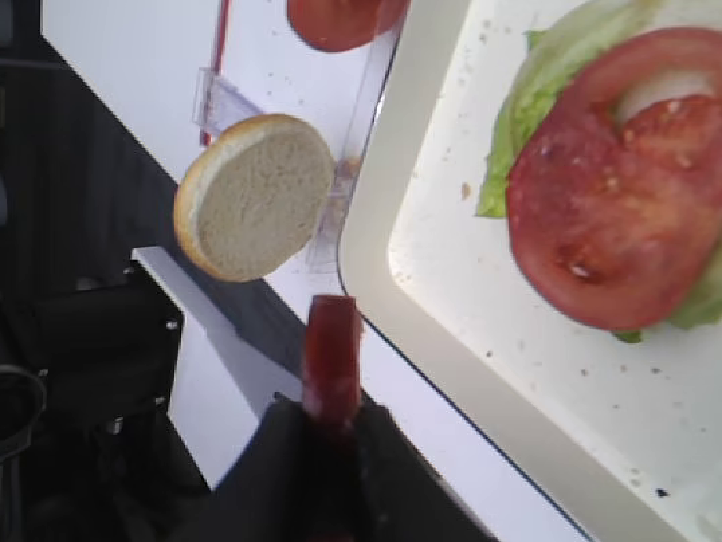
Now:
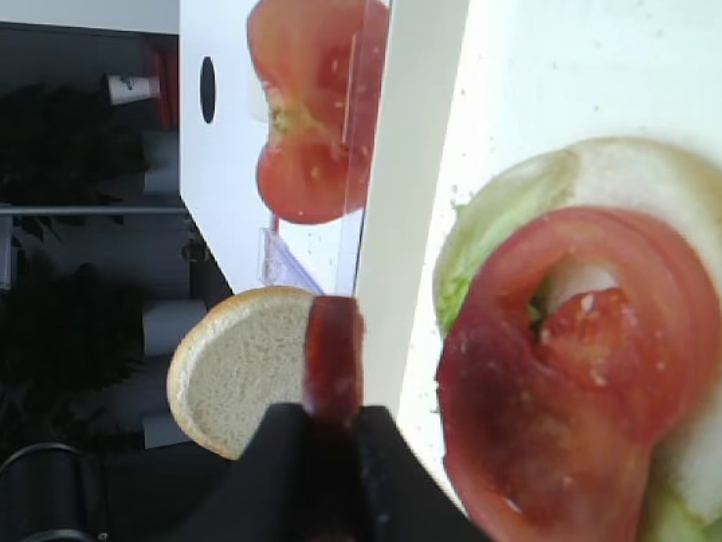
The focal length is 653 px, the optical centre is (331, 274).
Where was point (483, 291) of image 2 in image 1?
[575, 100]
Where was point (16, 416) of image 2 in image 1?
out of view
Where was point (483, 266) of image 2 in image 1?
[577, 78]
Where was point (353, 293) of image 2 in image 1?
[373, 120]
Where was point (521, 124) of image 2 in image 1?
out of view
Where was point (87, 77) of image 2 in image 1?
out of view
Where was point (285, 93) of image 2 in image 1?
out of view
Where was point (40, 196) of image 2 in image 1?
out of view
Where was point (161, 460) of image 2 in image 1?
[85, 305]
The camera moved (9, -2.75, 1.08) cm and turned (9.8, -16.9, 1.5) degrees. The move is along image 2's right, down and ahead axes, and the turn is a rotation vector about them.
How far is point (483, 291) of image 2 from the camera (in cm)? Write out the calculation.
Match in image 1: (575, 100)
Lens distortion: small
Without the rotation = (575, 100) rotated by (-9.8, 16.9, -1.5) degrees = (812, 187)
Parallax in x = 812 - 483 = 329 px
Pixels from centre = 812 - 331 = 481 px
Depth = (focal length × move right - pixels from centre × move ahead) / parallax = (653 × 9 - 481 × 1.08) / 329 = (5877 - 519.48) / 329 = 5357.52 / 329 = 16.3 cm
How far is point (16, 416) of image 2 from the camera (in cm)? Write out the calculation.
Match in image 1: out of view, so can't triangulate
Estimated depth ≈ 351.1 cm
